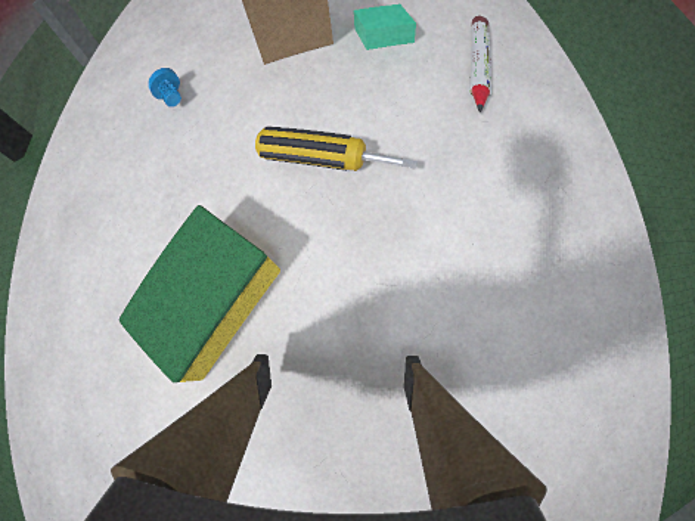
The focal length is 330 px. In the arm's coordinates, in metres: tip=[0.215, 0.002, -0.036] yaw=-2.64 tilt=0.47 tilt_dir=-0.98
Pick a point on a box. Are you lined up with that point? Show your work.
Box: at (288, 27)
Going straight down, the gripper lands at: (339, 371)
Gap right in the picture ≈ -0.045 m
Gap up in the picture ≈ 0.269 m
Picture right, in the arm's axes = (cos(yaw), sin(yaw)) = (cos(-2.64), sin(-2.64)) = (-0.877, -0.481)
Picture up, in the arm's axes = (-sin(yaw), cos(yaw)) = (0.481, -0.877)
Move = gap right * picture right + gap up * picture up = -0.045 * (-0.877, -0.481) + 0.269 * (0.481, -0.877) = (0.169, -0.214) m
New position = tip + move = (0.215, 0.002) + (0.169, -0.214) = (0.384, -0.212) m
Distance to move = sqrt(0.169^2 + (-0.214)^2) = 0.273 m
Lined up (within 0.02 m)? 0.273 >= 0.02, so no
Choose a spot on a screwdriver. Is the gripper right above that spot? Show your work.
Screwdriver: at (319, 149)
Going straight down, the gripper lands at: (339, 371)
Gap right in the picture ≈ -0.012 m
Gap up in the picture ≈ 0.136 m
Picture right, in the arm's axes = (cos(yaw), sin(yaw)) = (cos(-2.64), sin(-2.64)) = (-0.877, -0.481)
Picture up, in the arm's axes = (-sin(yaw), cos(yaw)) = (0.481, -0.877)
Move = gap right * picture right + gap up * picture up = -0.012 * (-0.877, -0.481) + 0.136 * (0.481, -0.877) = (0.076, -0.114) m
New position = tip + move = (0.215, 0.002) + (0.076, -0.114) = (0.291, -0.112) m
Distance to move = sqrt(0.076^2 + (-0.114)^2) = 0.137 m
Lined up (within 0.02 m)? 0.137 >= 0.02, so no
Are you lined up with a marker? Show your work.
Marker: at (480, 62)
Going straight down, the gripper lands at: (339, 371)
Gap right in the picture ≈ 0.118 m
Gap up in the picture ≈ 0.235 m
Picture right, in the arm's axes = (cos(yaw), sin(yaw)) = (cos(-2.64), sin(-2.64)) = (-0.877, -0.481)
Picture up, in the arm's axes = (-sin(yaw), cos(yaw)) = (0.481, -0.877)
Move = gap right * picture right + gap up * picture up = 0.118 * (-0.877, -0.481) + 0.235 * (0.481, -0.877) = (0.010, -0.263) m
New position = tip + move = (0.215, 0.002) + (0.010, -0.263) = (0.225, -0.261) m
Distance to move = sqrt(0.010^2 + (-0.263)^2) = 0.263 m
Lined up (within 0.02 m)? 0.263 >= 0.02, so no
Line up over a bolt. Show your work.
Bolt: at (166, 86)
Going straight down, the gripper lands at: (339, 371)
Gap right in the picture ≈ -0.161 m
Gap up in the picture ≈ 0.231 m
Picture right, in the arm's axes = (cos(yaw), sin(yaw)) = (cos(-2.64), sin(-2.64)) = (-0.877, -0.481)
Picture up, in the arm's axes = (-sin(yaw), cos(yaw)) = (0.481, -0.877)
Move = gap right * picture right + gap up * picture up = -0.161 * (-0.877, -0.481) + 0.231 * (0.481, -0.877) = (0.252, -0.125) m
New position = tip + move = (0.215, 0.002) + (0.252, -0.125) = (0.467, -0.123) m
Distance to move = sqrt(0.252^2 + (-0.125)^2) = 0.281 m
Lined up before the move (within 0.02 m)? 0.281 >= 0.02, so no
